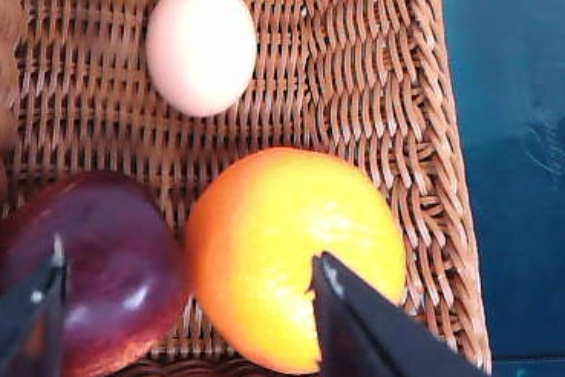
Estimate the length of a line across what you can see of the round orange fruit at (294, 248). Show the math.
Real size ≈ 7.3 cm
Edges: (211, 320), (371, 184)
Size in pixels = √((371 - 211)² + (320 - 184)²) = 210 px
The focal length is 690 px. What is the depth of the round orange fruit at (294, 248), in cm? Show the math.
Distance = focal length · real size / size in pixels = 690 · 7.3 / 210 = 24.0 cm
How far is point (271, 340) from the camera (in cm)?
22.7
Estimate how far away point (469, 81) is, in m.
0.363
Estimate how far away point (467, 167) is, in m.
0.347
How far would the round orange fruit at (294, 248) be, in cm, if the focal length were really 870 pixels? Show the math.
Distance = focal length · real size / size in pixels = 870 · 7.3 / 210 = 30.2 cm
